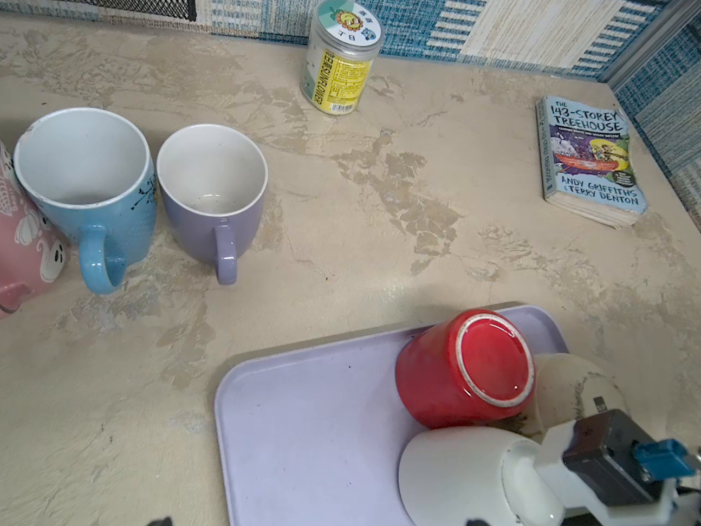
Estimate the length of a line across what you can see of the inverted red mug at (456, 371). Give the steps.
True size: about 11.5 cm
Opposite edges: (396, 387), (531, 353)
Size in pixels = sqrt((531 - 396)^2 + (387 - 353)^2) = 139 px
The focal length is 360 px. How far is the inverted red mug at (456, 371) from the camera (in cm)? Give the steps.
Distance = focal length * true size / size in pixels = 360 * 11.5 / 139 = 29.8 cm
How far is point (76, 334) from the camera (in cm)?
30.1
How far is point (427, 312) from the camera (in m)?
0.394
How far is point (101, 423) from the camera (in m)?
0.281
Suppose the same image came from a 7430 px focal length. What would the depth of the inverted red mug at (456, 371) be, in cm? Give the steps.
Distance = focal length * true size / size in pixels = 7430 * 11.5 / 139 = 614.7 cm
